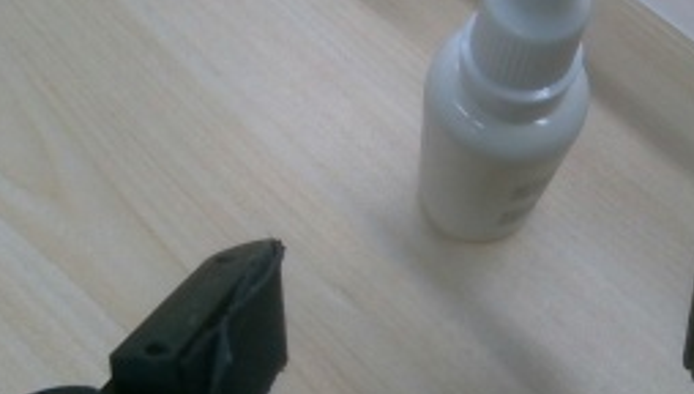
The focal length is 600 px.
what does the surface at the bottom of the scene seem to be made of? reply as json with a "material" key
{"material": "wood or wood-look laminate"}
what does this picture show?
a small white bottle stands on a light wood-look surface, with a dark gripper finger poking in at the bottom.
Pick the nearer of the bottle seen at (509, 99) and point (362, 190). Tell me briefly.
Going with the bottle seen at (509, 99).
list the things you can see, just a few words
white bottle, black gripper fingers, wood-grain surface
